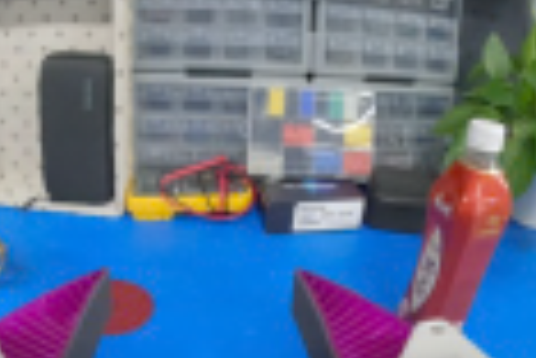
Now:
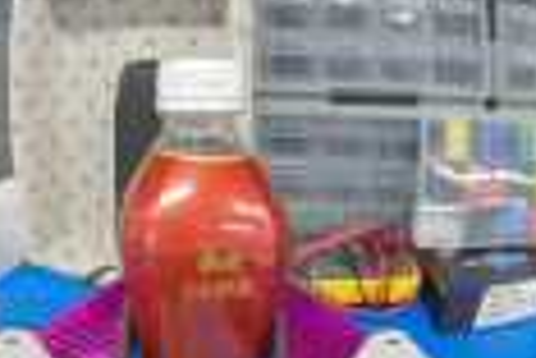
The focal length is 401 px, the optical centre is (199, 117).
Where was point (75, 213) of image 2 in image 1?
[8, 160]
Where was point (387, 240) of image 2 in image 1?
[229, 170]
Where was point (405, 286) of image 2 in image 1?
[239, 201]
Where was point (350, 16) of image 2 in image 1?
[202, 15]
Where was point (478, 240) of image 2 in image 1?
[295, 171]
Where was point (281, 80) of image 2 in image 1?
[151, 59]
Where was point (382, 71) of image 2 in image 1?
[224, 53]
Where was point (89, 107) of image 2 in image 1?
[15, 82]
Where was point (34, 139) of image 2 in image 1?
out of view
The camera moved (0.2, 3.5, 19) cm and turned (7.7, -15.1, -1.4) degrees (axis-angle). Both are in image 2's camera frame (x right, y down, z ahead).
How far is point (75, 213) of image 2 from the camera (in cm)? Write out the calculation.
Match in image 1: (8, 160)
Lens distortion: too large to triangulate
Depth by eye ≈ 48.7 cm
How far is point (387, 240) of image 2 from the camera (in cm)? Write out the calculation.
Match in image 1: (229, 170)
Lens distortion: too large to triangulate
Depth by eye ≈ 37.4 cm
